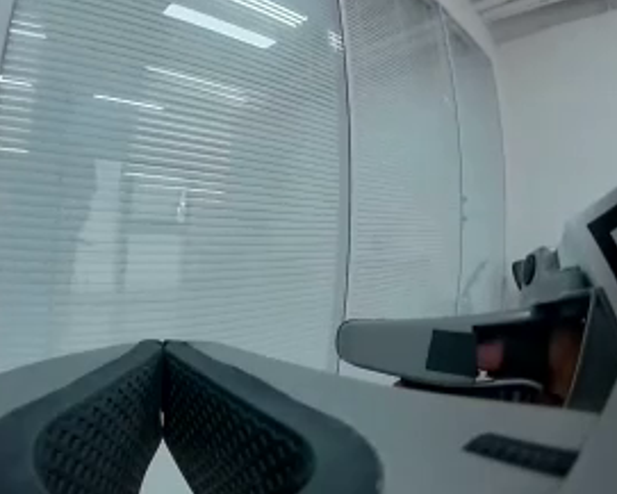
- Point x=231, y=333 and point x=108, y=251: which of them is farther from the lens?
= point x=231, y=333
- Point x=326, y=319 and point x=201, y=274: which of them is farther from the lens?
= point x=326, y=319
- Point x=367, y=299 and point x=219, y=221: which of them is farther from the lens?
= point x=367, y=299
